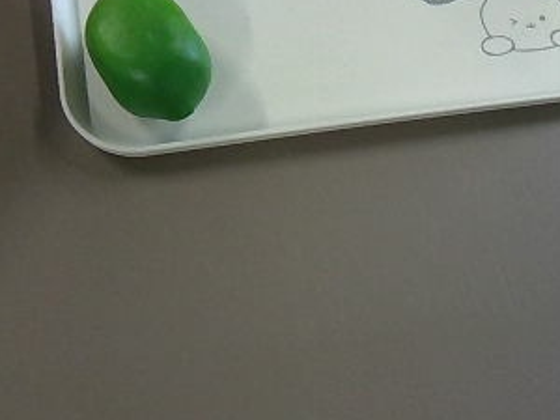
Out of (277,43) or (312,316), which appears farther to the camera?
(277,43)

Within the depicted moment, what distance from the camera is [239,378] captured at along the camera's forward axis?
0.384 metres

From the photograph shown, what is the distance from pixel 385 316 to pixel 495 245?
6.7 centimetres

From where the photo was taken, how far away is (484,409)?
38.7 centimetres

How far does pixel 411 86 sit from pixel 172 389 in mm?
188

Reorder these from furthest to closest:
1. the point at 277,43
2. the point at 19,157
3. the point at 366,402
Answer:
1. the point at 277,43
2. the point at 19,157
3. the point at 366,402

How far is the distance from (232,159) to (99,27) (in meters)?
0.085

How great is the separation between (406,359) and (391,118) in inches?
4.62

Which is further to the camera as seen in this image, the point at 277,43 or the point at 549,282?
the point at 277,43

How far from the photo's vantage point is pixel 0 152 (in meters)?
0.410

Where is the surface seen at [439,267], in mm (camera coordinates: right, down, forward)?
(76, 28, 409)

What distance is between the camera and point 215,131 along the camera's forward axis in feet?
1.377

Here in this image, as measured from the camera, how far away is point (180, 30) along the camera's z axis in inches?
15.29

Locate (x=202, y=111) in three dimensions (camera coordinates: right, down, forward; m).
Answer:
(-0.037, -0.048, 0.423)

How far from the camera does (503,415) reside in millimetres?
387

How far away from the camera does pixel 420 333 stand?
397 mm

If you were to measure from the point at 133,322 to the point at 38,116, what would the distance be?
109 millimetres

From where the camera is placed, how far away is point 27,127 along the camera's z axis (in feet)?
1.362

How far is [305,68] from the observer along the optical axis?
0.437 metres

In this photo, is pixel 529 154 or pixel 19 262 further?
pixel 529 154

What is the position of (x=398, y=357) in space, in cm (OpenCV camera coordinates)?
(5.4, 6.7, 39.2)

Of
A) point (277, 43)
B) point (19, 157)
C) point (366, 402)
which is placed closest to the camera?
point (366, 402)

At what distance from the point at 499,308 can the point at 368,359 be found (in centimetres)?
6.8
